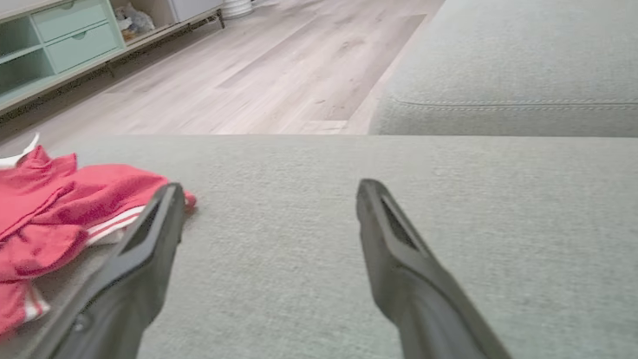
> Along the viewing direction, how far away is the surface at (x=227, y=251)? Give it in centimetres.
25.1 centimetres.
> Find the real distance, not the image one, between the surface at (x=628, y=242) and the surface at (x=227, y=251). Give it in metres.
Estimated: 0.200 metres.
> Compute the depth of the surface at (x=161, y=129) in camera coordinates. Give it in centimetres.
That's 148.5 centimetres.
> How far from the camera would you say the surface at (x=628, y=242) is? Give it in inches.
8.3 inches or so.
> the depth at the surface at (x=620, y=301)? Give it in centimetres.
I'd say 18.5 centimetres.
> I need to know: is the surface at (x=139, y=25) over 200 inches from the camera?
No
